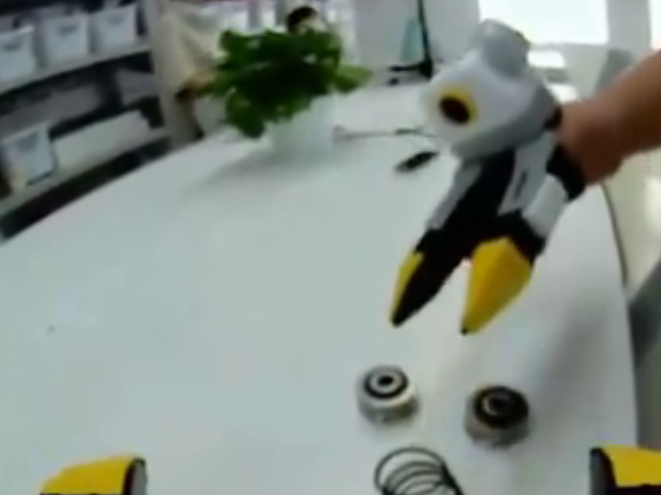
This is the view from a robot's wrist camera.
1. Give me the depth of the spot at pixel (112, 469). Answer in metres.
Approx. 0.086 m.
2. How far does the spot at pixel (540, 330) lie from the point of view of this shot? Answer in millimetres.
Approx. 318 mm.
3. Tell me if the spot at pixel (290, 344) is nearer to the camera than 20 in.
Yep.
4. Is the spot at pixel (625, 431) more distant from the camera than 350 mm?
Nope.
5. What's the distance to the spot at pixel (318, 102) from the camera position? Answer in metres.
Approx. 0.879 m.
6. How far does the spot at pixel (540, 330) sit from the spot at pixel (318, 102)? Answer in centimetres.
Approx. 70.5 cm.
